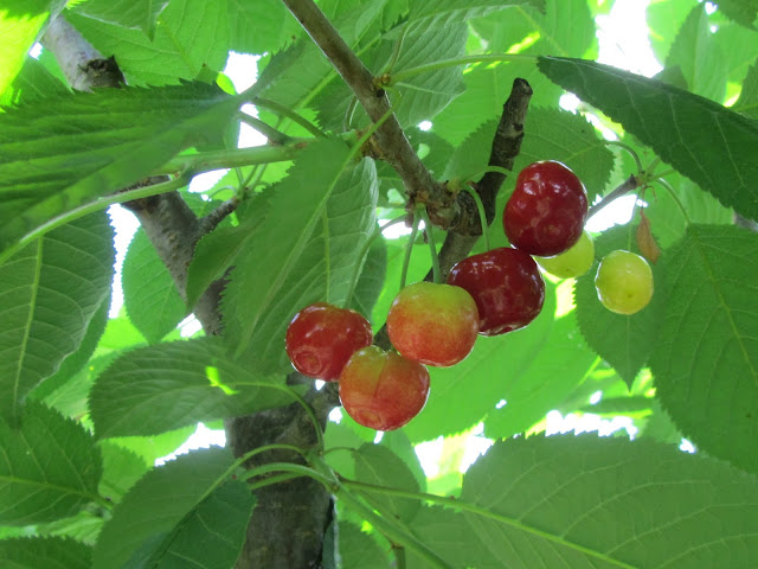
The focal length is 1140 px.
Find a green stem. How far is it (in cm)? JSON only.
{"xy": [233, 158], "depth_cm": 25.7}
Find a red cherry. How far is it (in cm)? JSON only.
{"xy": [501, 288], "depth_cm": 26.6}
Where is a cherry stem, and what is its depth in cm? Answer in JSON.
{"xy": [364, 256], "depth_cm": 30.0}
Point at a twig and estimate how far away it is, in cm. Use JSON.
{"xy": [615, 195], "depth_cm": 33.6}
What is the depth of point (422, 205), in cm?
27.2
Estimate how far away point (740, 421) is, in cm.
31.5
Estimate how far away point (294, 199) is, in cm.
23.1
